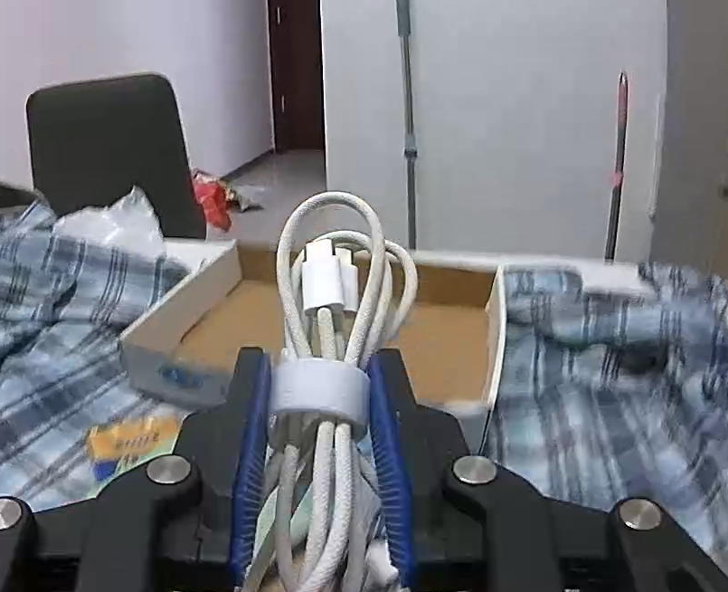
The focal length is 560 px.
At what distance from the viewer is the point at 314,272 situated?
5.31 inches

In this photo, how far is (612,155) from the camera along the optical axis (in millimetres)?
1364

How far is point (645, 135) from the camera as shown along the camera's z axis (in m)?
1.320

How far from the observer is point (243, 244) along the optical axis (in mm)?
497

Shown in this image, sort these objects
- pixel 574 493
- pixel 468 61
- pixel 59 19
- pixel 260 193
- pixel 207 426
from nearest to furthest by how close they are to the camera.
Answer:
pixel 207 426, pixel 574 493, pixel 468 61, pixel 59 19, pixel 260 193

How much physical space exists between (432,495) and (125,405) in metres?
0.324

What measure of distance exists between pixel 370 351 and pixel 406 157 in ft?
4.646

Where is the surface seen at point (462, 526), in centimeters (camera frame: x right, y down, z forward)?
(1.4, 3.3, 7.4)

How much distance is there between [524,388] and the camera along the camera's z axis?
374 mm

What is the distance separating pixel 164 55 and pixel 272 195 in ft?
3.570

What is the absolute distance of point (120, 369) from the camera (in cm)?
38.8

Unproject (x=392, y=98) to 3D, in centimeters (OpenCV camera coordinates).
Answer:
(8.5, -53.2, 144.3)

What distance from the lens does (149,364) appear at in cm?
34.4

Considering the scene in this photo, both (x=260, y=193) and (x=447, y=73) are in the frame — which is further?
(x=260, y=193)

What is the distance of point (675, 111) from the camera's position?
3.881 ft

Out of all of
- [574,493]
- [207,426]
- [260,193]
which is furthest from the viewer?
[260,193]

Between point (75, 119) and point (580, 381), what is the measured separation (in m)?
1.099

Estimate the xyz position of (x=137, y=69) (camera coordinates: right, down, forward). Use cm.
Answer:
(-114.9, -114.1, 249.8)

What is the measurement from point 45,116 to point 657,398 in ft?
3.888

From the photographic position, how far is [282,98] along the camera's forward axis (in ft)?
13.620

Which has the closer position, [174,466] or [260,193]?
[174,466]

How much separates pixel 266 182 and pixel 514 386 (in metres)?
3.455

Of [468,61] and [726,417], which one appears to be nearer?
[726,417]
